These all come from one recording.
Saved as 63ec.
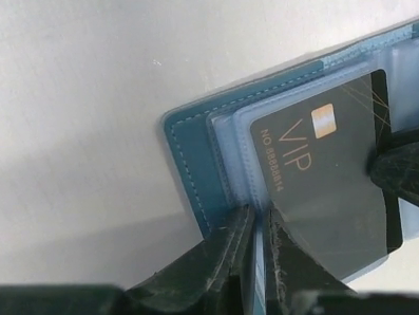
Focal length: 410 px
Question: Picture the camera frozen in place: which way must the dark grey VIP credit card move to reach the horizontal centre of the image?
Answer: left

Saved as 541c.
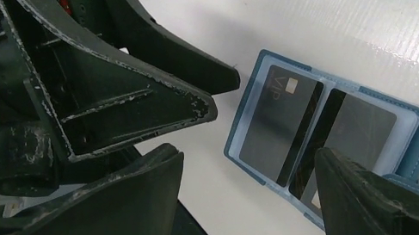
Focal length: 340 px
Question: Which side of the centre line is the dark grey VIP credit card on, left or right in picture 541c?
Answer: right

